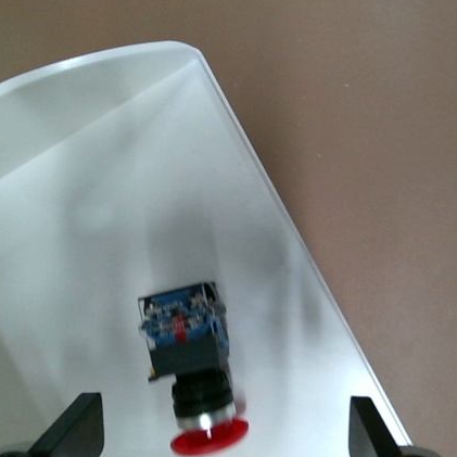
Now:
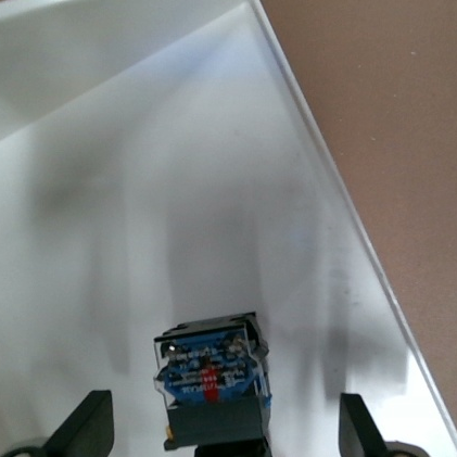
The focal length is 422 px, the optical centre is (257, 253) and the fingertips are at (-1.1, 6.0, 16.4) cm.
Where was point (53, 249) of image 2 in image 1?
[62, 245]
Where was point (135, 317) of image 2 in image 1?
[125, 292]
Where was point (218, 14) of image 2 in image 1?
[177, 68]
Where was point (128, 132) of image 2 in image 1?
[115, 155]
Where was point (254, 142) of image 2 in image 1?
[207, 158]
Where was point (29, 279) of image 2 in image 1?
[44, 269]
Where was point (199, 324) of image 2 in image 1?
[171, 288]
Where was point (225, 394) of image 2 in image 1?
[190, 336]
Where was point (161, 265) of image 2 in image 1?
[143, 251]
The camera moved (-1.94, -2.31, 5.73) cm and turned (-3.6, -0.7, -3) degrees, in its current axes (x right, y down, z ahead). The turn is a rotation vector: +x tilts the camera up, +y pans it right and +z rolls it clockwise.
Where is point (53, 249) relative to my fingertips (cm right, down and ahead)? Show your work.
Same point in image 1: (62, 245)
Lens distortion: small
With the camera's turn undone = (62, 245) rotated by (3.6, 0.7, 3) degrees = (69, 208)
Shift in y = 208 − 249 = -41 px
Pixels from centre = 208 − 253 = -45 px
Depth = (focal length × move down − pixels from centre × move ahead) ÷ shift = (422 × (-2.31) − (-45) × 5.73) ÷ (-41) = (-974.82 − (-257.85)) ÷ (-41) = -716.97 ÷ (-41) = 17.5 cm
Right of the camera = (x − centre x) × depth ÷ focal length = (53 − 257) × 17.5 ÷ 422 = -8.5 cm
Down from the camera = (y − centre y) × depth ÷ focal length = (249 − 253) × 17.5 ÷ 422 = -0.2 cm
Offset = (right, down, depth) − fingertips = (-8.5, -0.2, 17.5) − (-1.1, 6.0, 16.4) = (-7.4, -6.2, 1.1) cm
Would the fingertips close on that exact spot? no
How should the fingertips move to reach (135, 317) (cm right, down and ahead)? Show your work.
Same point in image 1: (125, 292)
Lens distortion: small
With the camera's turn undone = (125, 292) rotated by (3.6, 0.7, 3) degrees = (130, 259)
Shift in y = 259 − 317 = -58 px
Pixels from centre = 259 − 253 = 6 px
Depth = (focal length × move down − pixels from centre × move ahead) ÷ shift = (422 × (-2.31) − 6 × 5.73) ÷ (-58) = (-974.82 − 34.38) ÷ (-58) = -1009.2 ÷ (-58) = 17.4 cm
Right of the camera = (x − centre x) × depth ÷ focal length = (135 − 257) × 17.4 ÷ 422 = -5.0 cm
Down from the camera = (y − centre y) × depth ÷ focal length = (317 − 253) × 17.4 ÷ 422 = 2.6 cm
Offset = (right, down, depth) − fingertips = (-5.0, 2.6, 17.4) − (-1.1, 6.0, 16.4) = (-3.9, -3.4, 1.0) cm
Would the fingertips close on that exact spot? no
